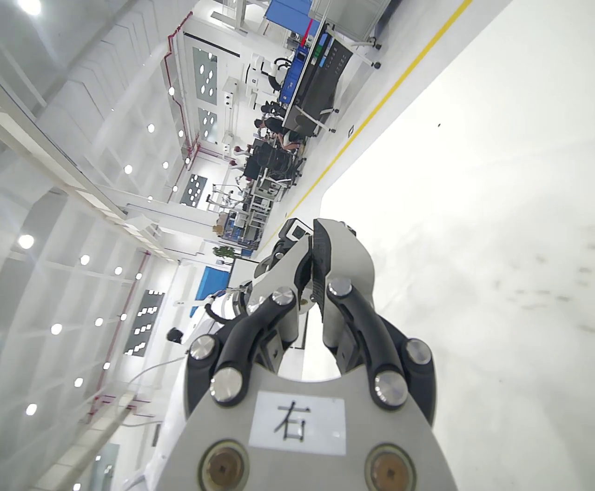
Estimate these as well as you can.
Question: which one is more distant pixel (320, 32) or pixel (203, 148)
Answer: pixel (203, 148)

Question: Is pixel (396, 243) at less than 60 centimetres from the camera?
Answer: Yes

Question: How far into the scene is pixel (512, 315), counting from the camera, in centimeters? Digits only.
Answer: 17.6

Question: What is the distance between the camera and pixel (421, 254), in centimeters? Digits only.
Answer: 28.6

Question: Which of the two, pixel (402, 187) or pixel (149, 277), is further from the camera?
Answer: pixel (149, 277)

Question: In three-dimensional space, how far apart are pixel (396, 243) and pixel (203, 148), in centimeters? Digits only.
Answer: 698.1

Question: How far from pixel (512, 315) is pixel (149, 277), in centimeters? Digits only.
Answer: 668.1

